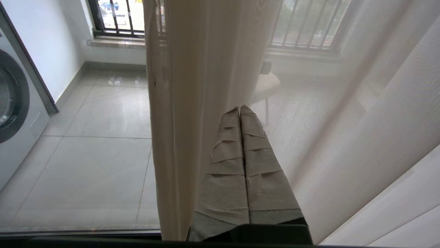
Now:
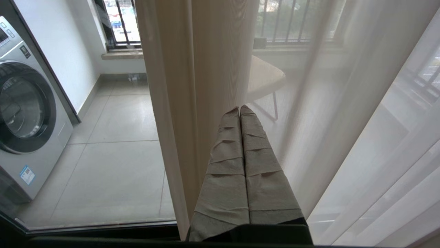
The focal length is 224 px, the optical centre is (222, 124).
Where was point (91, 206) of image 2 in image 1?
[62, 208]
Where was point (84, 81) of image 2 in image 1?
[66, 68]
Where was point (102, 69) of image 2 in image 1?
[87, 56]
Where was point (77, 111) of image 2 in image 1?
[56, 100]
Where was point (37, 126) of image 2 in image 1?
[5, 117]
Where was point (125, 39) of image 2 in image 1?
[114, 26]
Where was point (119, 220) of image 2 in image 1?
[91, 225]
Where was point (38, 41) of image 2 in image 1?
[12, 20]
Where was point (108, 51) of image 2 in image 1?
[95, 37]
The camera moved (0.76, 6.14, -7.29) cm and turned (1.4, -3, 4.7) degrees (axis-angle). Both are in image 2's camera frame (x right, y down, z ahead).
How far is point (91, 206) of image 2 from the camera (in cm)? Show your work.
In image 1: (62, 208)
Lens distortion: small
Without the rotation = (62, 208) rotated by (-1.4, 3, -4.7) degrees = (85, 223)
Shift in y = 223 - 206 = 17 px
Pixels from centre = 223 - 124 = 99 px
Depth = (focal length * move down - pixels from centre * move ahead) / shift = (224 * 6.14 - 99 * (-7.29)) / 17 = (1375.36 - (-721.71)) / 17 = 2097.07 / 17 = 123.4 cm
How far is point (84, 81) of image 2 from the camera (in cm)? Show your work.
In image 1: (66, 68)
Lens distortion: small
Without the rotation = (66, 68) rotated by (-1.4, 3, -4.7) degrees = (80, 88)
Shift in y = 88 - 81 = 7 px, too small to triangulate
Estimated depth ≈ 182.3 cm
